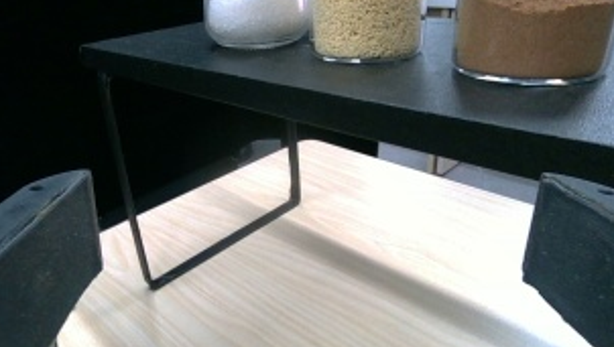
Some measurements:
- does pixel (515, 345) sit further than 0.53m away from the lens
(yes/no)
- No
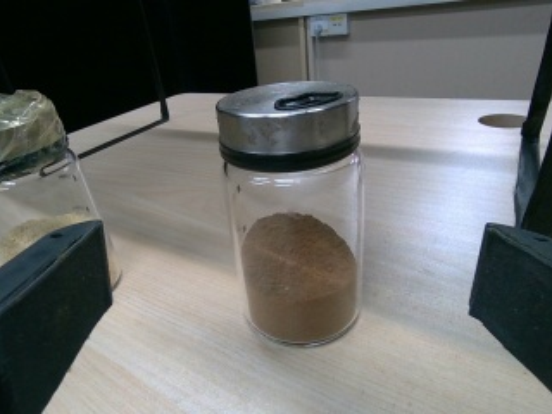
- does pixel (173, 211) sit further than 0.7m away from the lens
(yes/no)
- No
